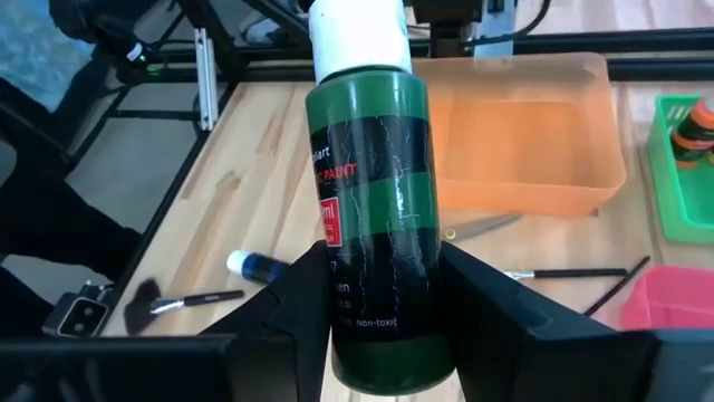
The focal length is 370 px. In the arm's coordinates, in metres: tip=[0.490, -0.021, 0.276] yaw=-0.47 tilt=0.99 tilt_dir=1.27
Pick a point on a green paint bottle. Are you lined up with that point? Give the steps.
Green paint bottle: at (374, 212)
Spot straight below the gripper: (390, 259)
Error right in the picture ≈ 0.001 m
Error up in the picture ≈ -0.002 m
Picture right, in the arm's axes = (cos(yaw), sin(yaw)) = (cos(-0.47), sin(-0.47)) = (0.892, -0.453)
Picture up, in the arm's axes = (-sin(yaw), cos(yaw)) = (0.453, 0.892)
Move = error right * picture right + error up * picture up = 0.001 * (0.892, -0.453) + (-0.002) * (0.453, 0.892) = (0.000, -0.002) m
Goal = tip + move = (0.490, -0.021) + (0.000, -0.002) = (0.490, -0.023) m
Length of the move = sqrt(0.000^2 + (-0.002)^2) = 0.002 m
Lined up (within 0.02 m)? 0.002 < 0.02, so yes
